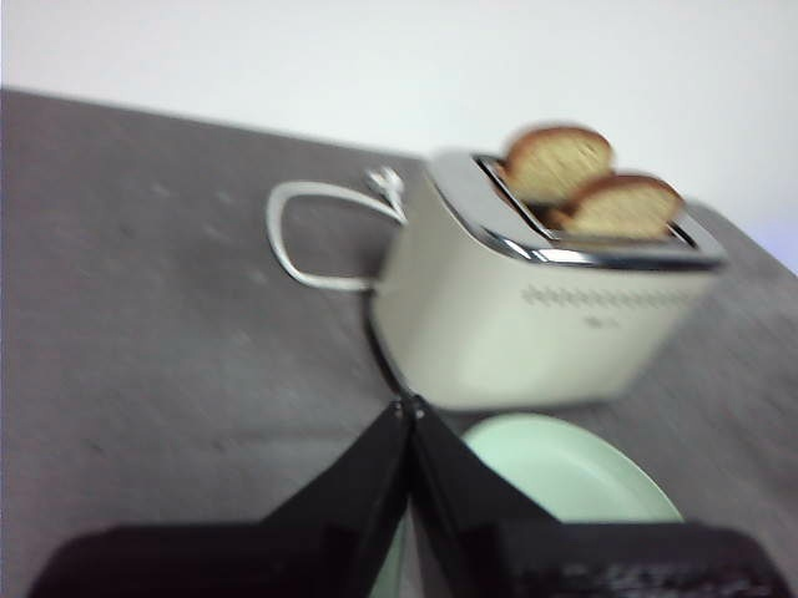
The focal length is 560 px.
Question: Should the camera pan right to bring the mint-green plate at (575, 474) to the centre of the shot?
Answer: yes

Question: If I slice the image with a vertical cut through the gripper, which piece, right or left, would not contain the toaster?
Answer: left

